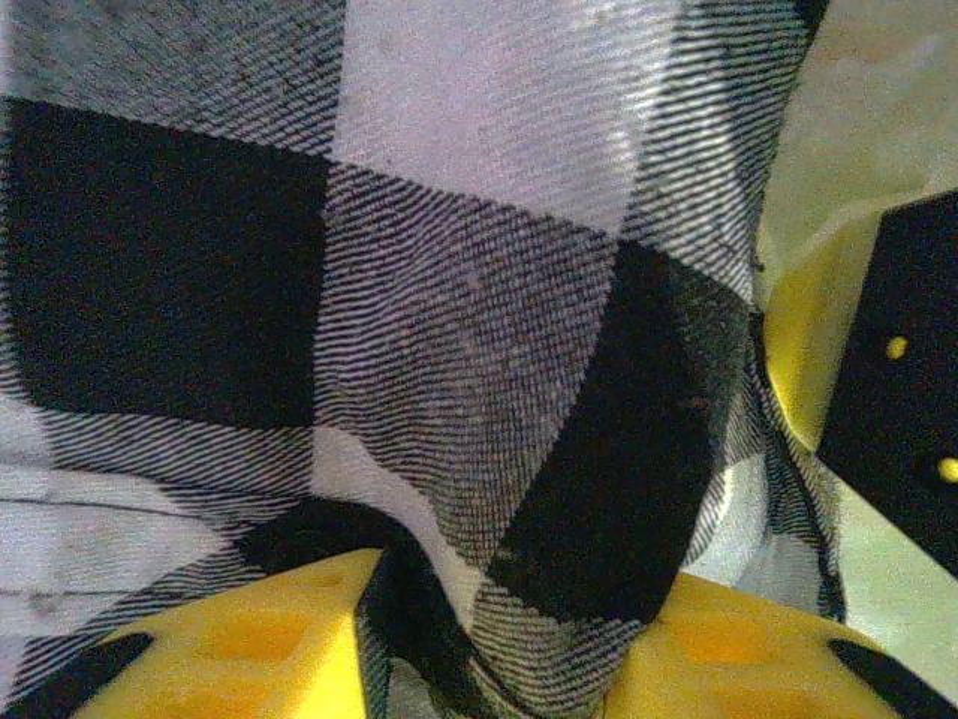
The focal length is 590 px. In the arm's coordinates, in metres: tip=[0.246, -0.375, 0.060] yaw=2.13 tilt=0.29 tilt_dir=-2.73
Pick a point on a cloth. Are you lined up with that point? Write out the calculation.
Cloth: pixel (511, 343)
Where the gripper would land: (485, 543)
Error right in the image ≈ 0.003 m
Error up in the image ≈ 0.035 m
Image right, in the arm's axes = (cos(yaw), sin(yaw)) = (cos(2.13), sin(2.13)) = (-0.531, 0.848)
Image up, in the arm's axes = (-sin(yaw), cos(yaw)) = (-0.848, -0.531)
Move = error right * image right + error up * image up = 0.003 * (-0.531, 0.848) + 0.035 * (-0.848, -0.531) = (-0.031, -0.016) m
Goal = tip + move = (0.246, -0.375) + (-0.031, -0.016) = (0.215, -0.391) m
Length of the move = sqrt((-0.031)^2 + (-0.016)^2) = 0.035 m
Lined up (within 0.02 m)? 0.035 >= 0.02, so no
